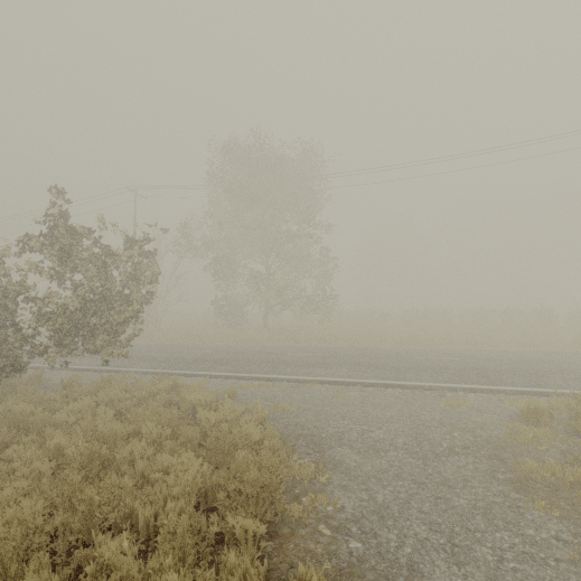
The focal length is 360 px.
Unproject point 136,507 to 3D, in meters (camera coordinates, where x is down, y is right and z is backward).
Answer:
(2.78, -1.99, -4.57)

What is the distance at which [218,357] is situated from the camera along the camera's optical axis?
14724mm

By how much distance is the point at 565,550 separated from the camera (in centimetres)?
429

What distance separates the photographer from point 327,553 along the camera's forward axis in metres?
4.16

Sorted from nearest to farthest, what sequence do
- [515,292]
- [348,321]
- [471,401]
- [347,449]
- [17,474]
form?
1. [17,474]
2. [347,449]
3. [471,401]
4. [348,321]
5. [515,292]

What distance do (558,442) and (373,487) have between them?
146 inches

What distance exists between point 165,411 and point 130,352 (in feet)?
32.7

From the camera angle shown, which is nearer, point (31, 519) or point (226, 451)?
point (31, 519)

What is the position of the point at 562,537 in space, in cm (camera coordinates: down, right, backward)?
(287, 314, -450)

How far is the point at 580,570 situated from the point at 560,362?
1047 centimetres

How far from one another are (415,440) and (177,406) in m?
5.60

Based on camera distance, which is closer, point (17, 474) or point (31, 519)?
point (31, 519)

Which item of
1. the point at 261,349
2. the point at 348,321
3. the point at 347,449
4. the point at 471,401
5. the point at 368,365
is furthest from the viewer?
the point at 348,321

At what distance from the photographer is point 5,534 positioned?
3488 millimetres

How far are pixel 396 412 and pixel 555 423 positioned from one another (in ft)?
9.82

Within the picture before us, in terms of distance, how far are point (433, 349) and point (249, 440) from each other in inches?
470

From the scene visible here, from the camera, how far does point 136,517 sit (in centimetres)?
455

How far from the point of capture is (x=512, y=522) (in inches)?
188

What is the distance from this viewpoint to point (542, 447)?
656 cm

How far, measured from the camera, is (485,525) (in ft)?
15.4

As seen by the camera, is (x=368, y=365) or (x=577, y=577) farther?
(x=368, y=365)

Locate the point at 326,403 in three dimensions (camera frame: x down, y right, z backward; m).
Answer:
(2.82, 0.86, -9.17)

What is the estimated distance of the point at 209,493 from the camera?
5.01m
